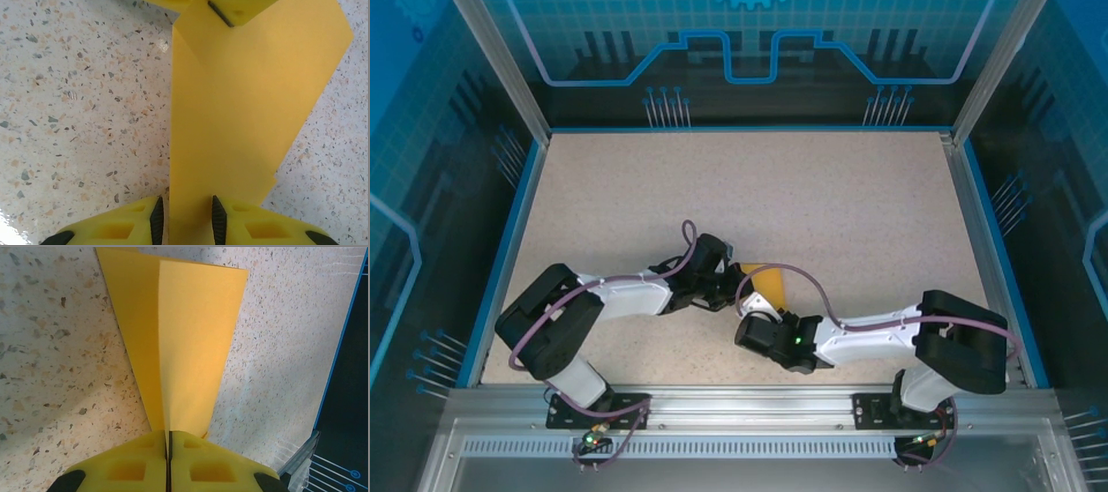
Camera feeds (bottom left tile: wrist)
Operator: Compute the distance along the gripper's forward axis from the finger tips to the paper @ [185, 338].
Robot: 0.064 m
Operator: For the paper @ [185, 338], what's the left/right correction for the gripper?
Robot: right by 0.009 m
